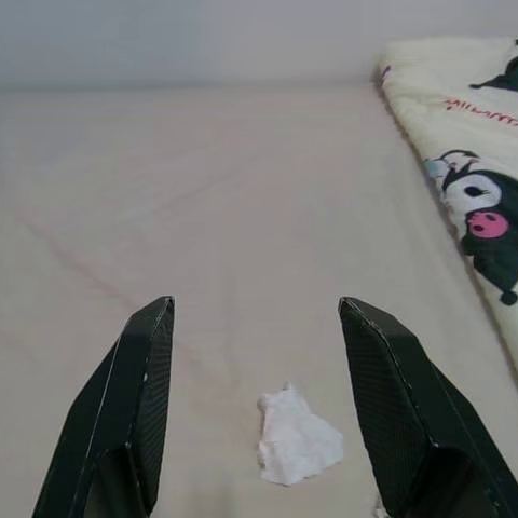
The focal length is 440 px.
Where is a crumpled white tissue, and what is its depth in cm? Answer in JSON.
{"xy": [297, 440], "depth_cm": 38.4}
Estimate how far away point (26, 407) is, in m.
0.42
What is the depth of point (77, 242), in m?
0.59
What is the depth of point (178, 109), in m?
0.87
